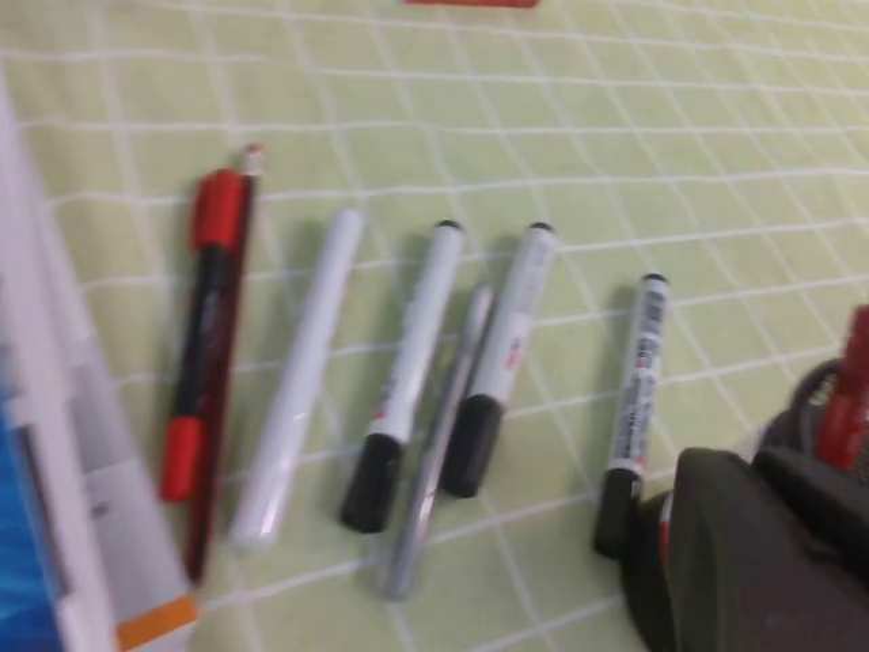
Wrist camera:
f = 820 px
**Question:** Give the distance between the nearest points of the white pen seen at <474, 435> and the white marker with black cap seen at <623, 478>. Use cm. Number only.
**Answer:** 4

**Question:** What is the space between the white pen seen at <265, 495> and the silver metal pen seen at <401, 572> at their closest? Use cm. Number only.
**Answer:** 4

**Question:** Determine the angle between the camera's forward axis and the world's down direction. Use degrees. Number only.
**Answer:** 41

